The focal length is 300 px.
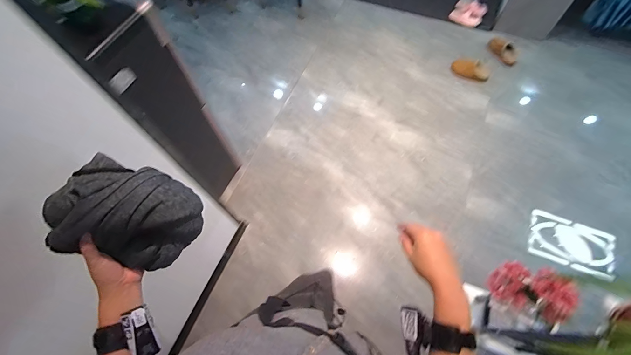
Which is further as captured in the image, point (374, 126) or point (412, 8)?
point (412, 8)

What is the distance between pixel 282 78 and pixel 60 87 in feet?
5.350

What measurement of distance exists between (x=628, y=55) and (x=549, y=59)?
0.409 metres

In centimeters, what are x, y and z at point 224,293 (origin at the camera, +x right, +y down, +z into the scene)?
(-42.0, 53.4, 136.6)

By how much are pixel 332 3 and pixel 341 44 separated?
0.386 meters

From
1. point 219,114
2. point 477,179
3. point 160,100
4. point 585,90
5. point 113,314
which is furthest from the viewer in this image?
point 585,90

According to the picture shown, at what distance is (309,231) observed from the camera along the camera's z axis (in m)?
1.518

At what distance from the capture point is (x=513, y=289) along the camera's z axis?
40.18 inches

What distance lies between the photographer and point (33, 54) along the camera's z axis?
0.455 meters

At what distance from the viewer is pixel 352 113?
1.803m

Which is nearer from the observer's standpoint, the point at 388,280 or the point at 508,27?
the point at 388,280

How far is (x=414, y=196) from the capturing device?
5.222ft

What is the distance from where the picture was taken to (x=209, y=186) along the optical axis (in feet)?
4.952

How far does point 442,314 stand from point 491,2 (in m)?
2.587

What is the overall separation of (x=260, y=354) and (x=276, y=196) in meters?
1.321

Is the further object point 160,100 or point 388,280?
point 388,280

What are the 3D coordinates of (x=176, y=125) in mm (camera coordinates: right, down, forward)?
(-537, -201, 1148)

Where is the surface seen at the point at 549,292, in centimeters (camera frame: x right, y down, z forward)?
(72.8, 35.9, 92.3)

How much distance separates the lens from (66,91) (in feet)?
1.726

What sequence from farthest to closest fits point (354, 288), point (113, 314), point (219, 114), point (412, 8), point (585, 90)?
point (412, 8)
point (585, 90)
point (219, 114)
point (354, 288)
point (113, 314)

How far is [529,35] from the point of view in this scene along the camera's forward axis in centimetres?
196.7

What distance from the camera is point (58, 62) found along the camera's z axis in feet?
1.670

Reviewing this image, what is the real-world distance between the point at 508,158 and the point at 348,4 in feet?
5.159
